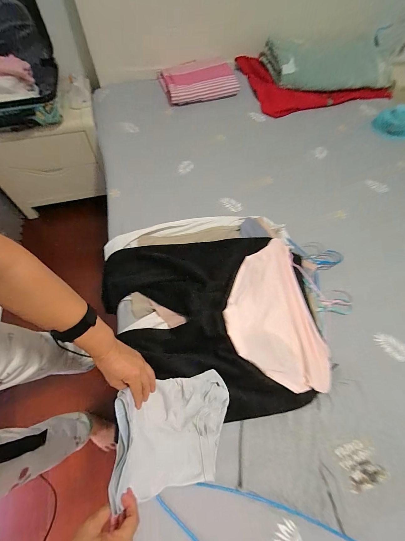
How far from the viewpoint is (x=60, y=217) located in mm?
1332

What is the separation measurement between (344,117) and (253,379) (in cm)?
121.0

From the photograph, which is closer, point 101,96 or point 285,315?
point 285,315

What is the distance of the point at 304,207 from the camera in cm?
98.7

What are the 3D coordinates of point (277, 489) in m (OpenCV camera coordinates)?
(0.147, 0.430, 0.474)

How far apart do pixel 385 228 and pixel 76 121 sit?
1311 millimetres

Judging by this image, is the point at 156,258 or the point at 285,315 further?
the point at 156,258

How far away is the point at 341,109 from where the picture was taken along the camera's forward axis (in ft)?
3.677

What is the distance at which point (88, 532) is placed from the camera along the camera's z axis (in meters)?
0.323

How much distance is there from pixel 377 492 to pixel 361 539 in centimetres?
9.6

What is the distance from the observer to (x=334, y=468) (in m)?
0.503

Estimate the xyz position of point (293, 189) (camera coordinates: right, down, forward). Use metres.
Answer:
(0.383, -0.341, 1.011)

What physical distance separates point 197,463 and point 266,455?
14.5 cm

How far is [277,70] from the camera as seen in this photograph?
1056 millimetres

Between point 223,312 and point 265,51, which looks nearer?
point 223,312

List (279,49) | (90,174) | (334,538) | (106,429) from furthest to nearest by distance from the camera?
(90,174) > (279,49) > (106,429) > (334,538)

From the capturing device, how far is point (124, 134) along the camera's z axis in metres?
1.043

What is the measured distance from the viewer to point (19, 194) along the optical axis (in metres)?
1.267

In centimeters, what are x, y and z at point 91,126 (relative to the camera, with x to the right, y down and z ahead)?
(-48.0, -62.4, 104.2)

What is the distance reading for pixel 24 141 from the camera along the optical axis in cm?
104.1

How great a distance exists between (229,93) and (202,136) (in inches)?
8.80

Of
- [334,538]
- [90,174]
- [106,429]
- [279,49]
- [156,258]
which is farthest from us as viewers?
[90,174]

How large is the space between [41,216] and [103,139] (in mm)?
581
